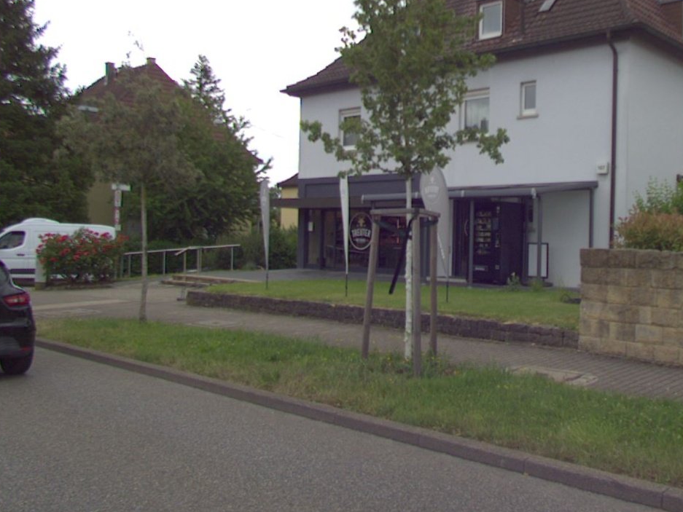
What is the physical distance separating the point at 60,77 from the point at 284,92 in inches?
502

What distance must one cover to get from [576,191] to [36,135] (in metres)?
24.7

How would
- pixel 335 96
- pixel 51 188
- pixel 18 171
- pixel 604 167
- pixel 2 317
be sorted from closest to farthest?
pixel 2 317 < pixel 604 167 < pixel 335 96 < pixel 18 171 < pixel 51 188

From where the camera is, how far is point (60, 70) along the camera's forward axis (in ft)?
109

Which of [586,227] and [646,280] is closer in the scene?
[646,280]

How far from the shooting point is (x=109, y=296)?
20.7 metres

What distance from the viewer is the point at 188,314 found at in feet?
49.4

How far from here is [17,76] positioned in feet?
108

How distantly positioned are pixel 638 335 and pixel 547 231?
10305 millimetres

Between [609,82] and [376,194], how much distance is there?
857cm

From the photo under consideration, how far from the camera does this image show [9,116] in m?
32.4

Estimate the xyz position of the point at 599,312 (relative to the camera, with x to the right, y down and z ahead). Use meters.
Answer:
(4.00, 0.86, 10.92)

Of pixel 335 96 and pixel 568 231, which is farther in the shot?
pixel 335 96

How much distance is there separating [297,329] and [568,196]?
364 inches

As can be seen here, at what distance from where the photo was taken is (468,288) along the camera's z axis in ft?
58.9

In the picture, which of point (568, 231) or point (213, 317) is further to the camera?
point (568, 231)

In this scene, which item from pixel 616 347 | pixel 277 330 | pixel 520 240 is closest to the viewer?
pixel 616 347

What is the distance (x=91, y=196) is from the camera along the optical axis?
4044 centimetres

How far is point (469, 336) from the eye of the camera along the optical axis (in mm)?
10714

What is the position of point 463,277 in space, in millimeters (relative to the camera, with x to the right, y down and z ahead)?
(3603, 594, 20986)

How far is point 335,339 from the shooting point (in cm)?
1122

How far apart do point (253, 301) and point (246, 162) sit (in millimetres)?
25206

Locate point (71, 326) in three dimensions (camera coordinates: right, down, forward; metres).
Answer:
(-4.38, 1.12, 12.59)
